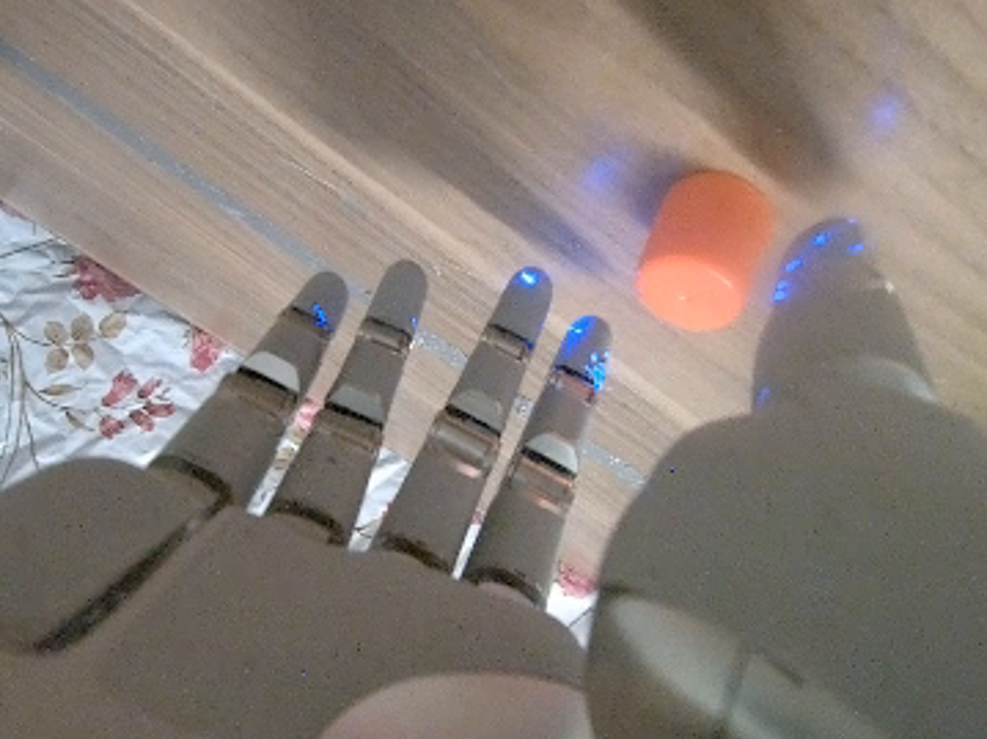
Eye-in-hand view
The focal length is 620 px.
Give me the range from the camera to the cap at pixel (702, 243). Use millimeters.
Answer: Roughly 140 millimeters
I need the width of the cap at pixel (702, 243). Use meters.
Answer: Roughly 0.027 meters
